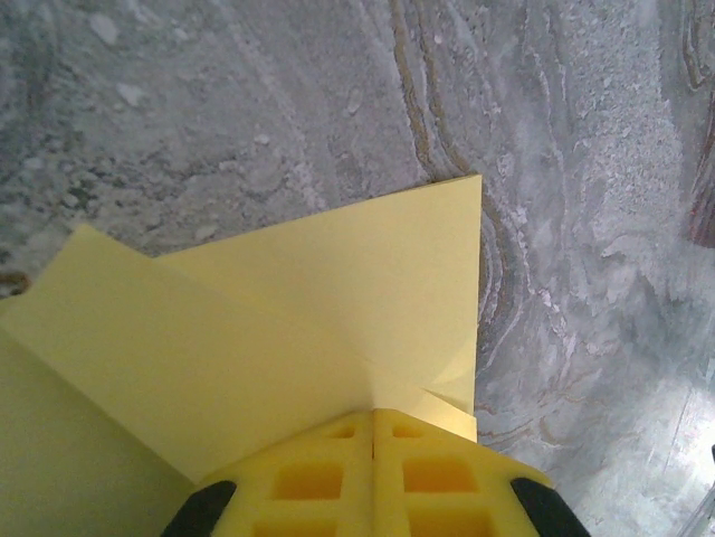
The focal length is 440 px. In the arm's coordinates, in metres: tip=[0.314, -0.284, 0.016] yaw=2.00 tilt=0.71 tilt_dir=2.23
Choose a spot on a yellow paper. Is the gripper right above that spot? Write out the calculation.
Yellow paper: pixel (207, 375)
Spot straight below the gripper: (364, 431)
Error right in the image: about -0.030 m
Error up in the image: about 0.025 m
Image right, in the arm's axes = (cos(yaw), sin(yaw)) = (cos(2.00), sin(2.00)) = (-0.416, 0.909)
Image up, in the arm's axes = (-sin(yaw), cos(yaw)) = (-0.909, -0.416)
Move = error right * image right + error up * image up = -0.030 * (-0.416, 0.909) + 0.025 * (-0.909, -0.416) = (-0.010, -0.038) m
Target = tip + move = (0.314, -0.284) + (-0.010, -0.038) = (0.304, -0.322) m
Distance to move = sqrt((-0.010)^2 + (-0.038)^2) = 0.039 m
Lined up (within 0.02 m)? 0.039 >= 0.02, so no
